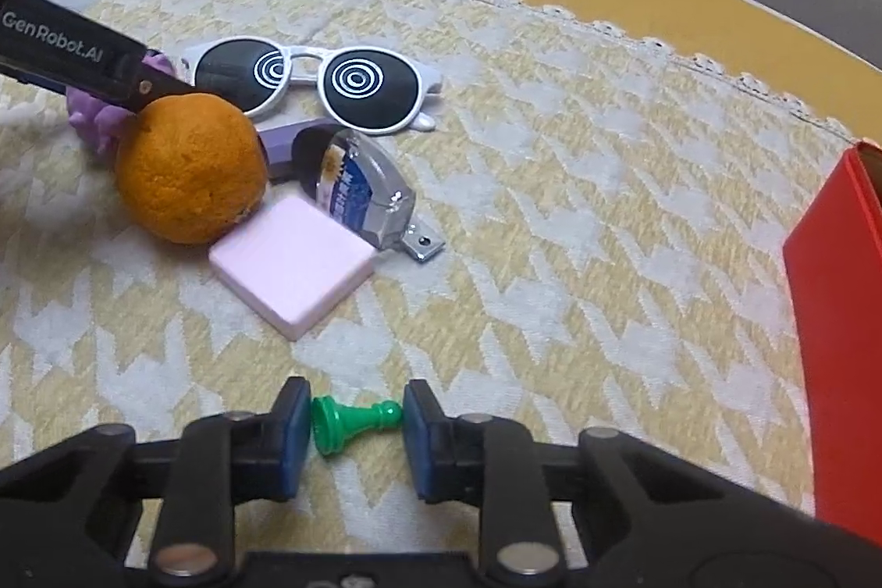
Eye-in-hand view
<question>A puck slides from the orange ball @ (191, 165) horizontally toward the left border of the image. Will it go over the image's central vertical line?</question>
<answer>no</answer>
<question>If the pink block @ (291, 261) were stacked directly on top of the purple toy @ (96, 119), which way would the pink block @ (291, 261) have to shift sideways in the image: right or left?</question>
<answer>left</answer>
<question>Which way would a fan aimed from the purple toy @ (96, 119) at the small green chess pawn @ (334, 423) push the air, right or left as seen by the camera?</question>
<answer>right</answer>
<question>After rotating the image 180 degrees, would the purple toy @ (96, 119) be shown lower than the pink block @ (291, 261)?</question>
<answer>yes</answer>
